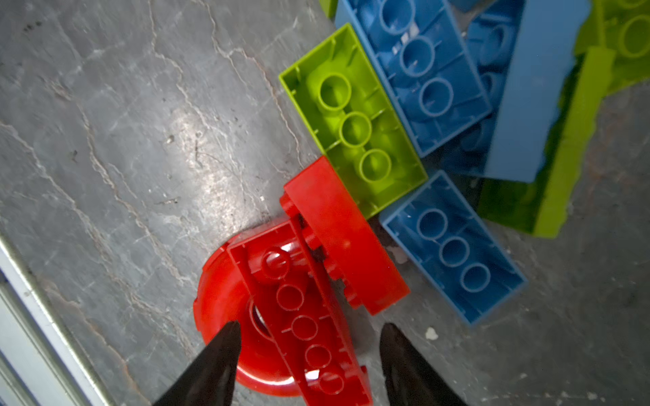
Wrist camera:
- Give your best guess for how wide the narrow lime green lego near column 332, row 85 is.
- Roughly 3.2 centimetres.
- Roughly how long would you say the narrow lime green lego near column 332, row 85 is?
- 6.5 centimetres, roughly.
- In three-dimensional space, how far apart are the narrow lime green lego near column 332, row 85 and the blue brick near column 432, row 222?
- I'd say 7.0 centimetres.
